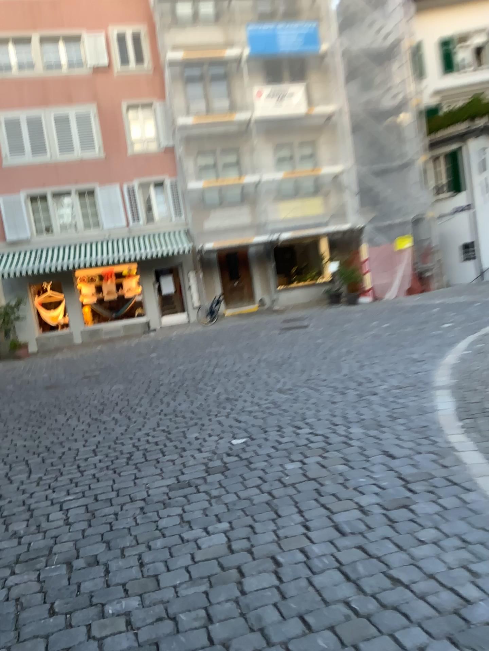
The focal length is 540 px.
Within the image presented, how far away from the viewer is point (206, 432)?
483 centimetres

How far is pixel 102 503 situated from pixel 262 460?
1160 mm

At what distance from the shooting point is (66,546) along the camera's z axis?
117 inches

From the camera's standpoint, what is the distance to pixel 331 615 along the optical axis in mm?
2102

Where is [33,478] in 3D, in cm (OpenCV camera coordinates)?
(-162, 123, 416)

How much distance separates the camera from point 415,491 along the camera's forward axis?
123 inches

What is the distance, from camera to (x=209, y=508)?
323 centimetres

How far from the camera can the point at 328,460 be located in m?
3.78

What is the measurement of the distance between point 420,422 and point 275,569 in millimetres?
2329

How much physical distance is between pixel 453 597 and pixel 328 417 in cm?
273

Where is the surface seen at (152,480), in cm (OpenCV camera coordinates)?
(-64, 114, 380)

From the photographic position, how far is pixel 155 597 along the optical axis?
2.38 metres

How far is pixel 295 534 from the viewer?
2779mm

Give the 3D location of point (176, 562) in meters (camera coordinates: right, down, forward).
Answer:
(-0.33, 1.20, 2.66)

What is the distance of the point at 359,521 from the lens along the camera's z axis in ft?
9.29
